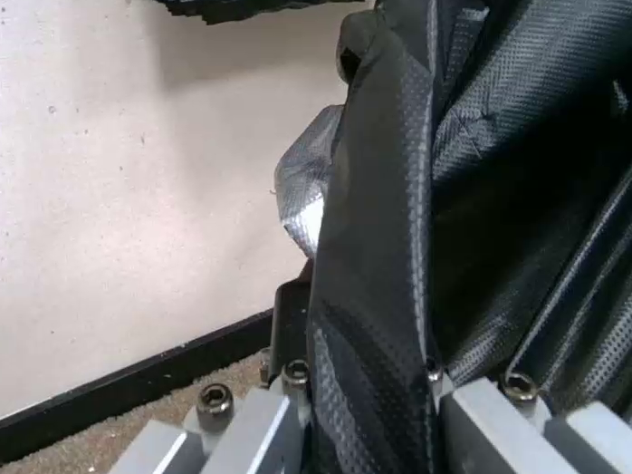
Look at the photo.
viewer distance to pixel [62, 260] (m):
0.466
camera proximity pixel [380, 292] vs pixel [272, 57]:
pixel [380, 292]
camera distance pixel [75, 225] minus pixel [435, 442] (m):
0.359
